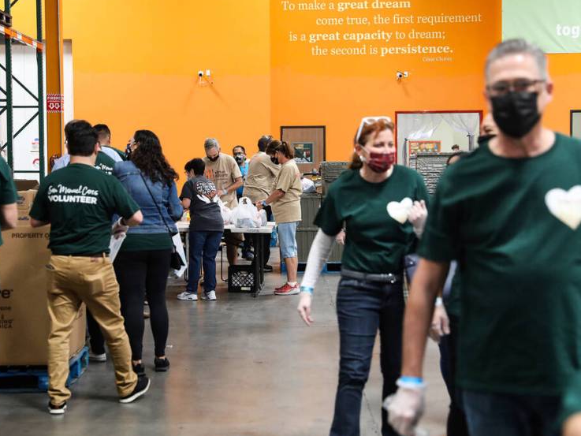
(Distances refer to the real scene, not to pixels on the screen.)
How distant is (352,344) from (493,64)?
1876 millimetres

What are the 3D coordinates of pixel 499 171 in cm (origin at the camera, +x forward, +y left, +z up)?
(209, -52, 12)

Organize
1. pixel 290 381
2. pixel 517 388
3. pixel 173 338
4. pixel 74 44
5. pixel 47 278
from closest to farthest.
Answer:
pixel 517 388, pixel 47 278, pixel 290 381, pixel 173 338, pixel 74 44

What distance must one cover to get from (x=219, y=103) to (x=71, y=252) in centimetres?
1253

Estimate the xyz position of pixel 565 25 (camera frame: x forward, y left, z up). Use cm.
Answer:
(1665, -540, 378)

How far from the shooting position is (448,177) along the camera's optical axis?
7.23ft

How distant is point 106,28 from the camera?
16823 millimetres

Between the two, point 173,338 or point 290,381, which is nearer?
point 290,381

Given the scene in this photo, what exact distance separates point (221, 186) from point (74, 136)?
5.98 m

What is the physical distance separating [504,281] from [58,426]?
3.43 meters

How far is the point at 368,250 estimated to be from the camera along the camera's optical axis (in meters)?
3.82

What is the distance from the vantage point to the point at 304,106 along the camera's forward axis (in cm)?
1790

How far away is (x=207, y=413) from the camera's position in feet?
16.5

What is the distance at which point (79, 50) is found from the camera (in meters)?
16.8

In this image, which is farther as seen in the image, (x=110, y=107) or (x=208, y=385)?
(x=110, y=107)

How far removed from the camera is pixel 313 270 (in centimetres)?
397

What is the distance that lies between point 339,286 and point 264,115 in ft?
44.3

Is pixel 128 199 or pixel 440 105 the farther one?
pixel 440 105

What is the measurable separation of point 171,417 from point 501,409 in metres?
3.20

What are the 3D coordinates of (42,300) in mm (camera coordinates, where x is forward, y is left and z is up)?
(5318, 1585, -530)

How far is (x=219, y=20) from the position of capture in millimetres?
16934

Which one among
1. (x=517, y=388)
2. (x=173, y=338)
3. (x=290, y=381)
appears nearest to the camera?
(x=517, y=388)

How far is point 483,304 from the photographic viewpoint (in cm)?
209
